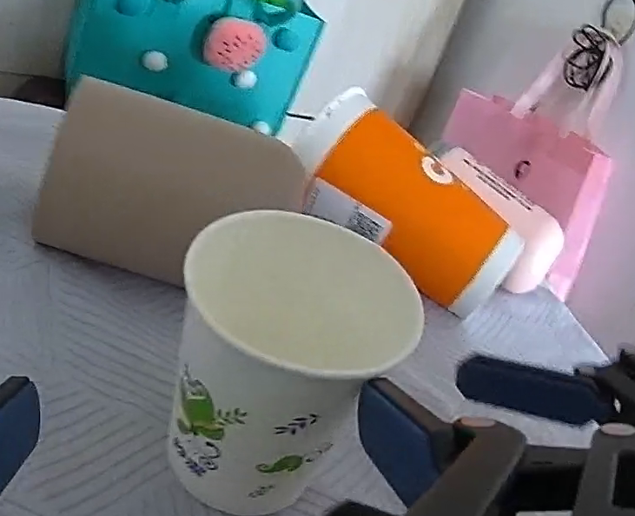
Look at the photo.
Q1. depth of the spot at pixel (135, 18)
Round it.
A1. Approximately 26 inches.

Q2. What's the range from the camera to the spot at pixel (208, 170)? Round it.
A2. Approximately 10 inches.

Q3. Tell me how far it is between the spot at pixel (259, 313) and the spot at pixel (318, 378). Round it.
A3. Approximately 2 inches.

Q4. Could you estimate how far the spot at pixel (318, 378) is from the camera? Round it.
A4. Approximately 6 inches.

